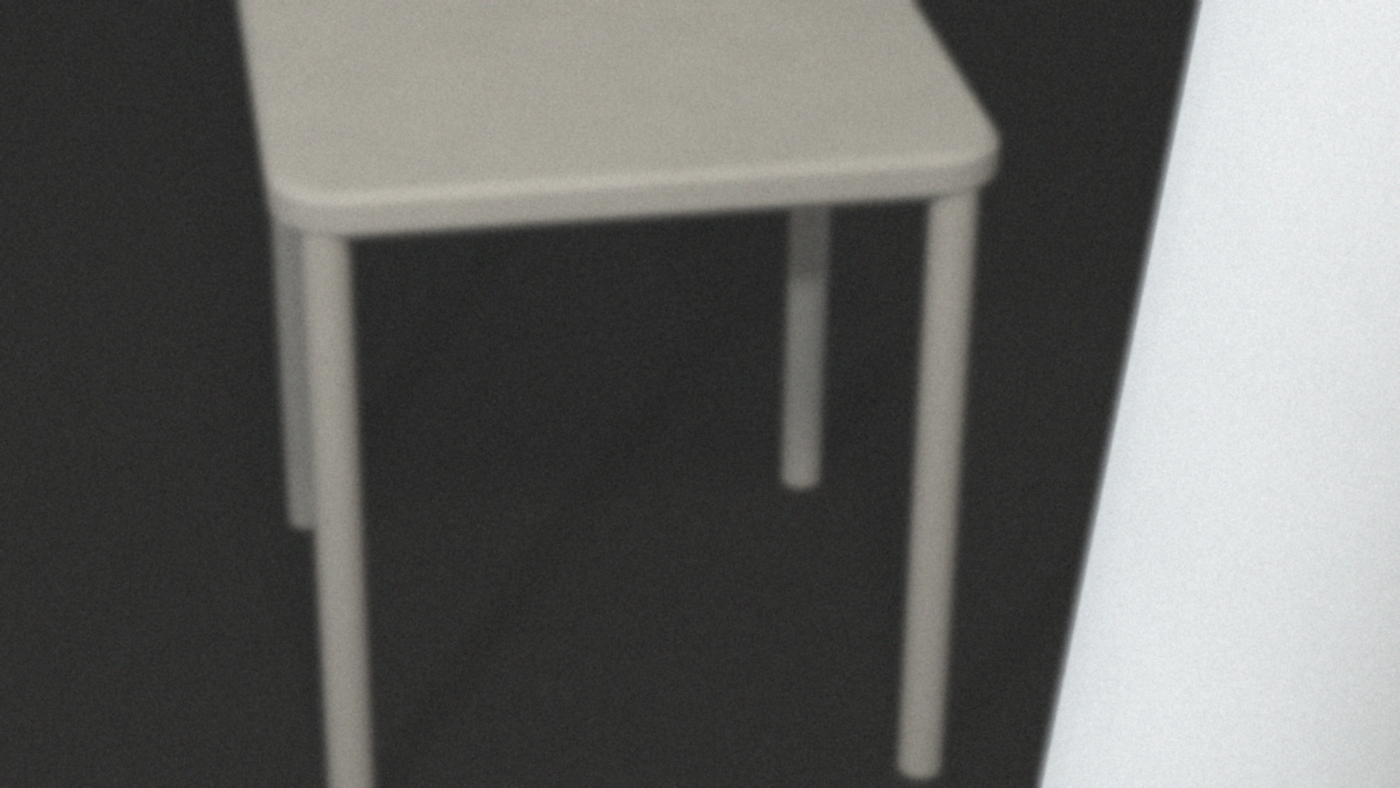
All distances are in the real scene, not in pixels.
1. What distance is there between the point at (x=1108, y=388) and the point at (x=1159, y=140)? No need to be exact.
0.5 m
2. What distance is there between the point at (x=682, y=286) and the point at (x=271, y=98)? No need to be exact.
0.8 m
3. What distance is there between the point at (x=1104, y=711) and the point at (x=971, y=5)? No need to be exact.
3.0 m
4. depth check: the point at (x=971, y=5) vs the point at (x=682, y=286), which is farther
the point at (x=971, y=5)
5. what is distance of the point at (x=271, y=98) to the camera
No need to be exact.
1.9 m
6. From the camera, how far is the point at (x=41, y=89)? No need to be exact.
3.1 m
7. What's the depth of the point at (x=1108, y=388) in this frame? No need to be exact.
2.6 m
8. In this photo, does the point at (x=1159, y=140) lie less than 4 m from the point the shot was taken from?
yes
